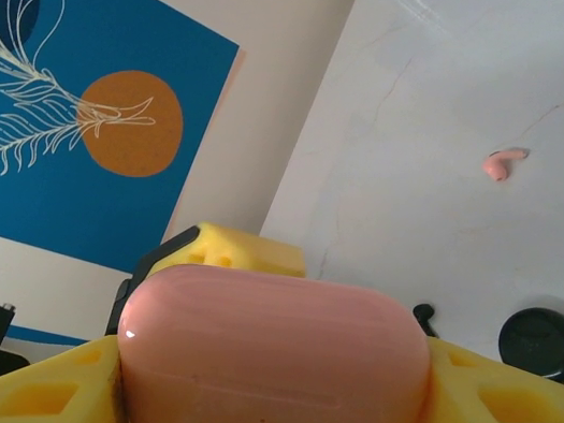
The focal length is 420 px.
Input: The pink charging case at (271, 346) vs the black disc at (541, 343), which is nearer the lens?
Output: The pink charging case
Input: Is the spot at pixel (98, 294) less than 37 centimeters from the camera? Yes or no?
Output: No
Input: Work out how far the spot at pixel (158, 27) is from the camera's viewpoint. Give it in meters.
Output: ~0.631 meters
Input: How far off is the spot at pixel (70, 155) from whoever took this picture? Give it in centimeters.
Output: ~60.7 centimeters
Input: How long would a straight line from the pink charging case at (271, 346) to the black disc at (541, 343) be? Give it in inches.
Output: ~9.9 inches
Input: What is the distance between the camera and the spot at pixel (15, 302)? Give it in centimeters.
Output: ~60.6 centimeters
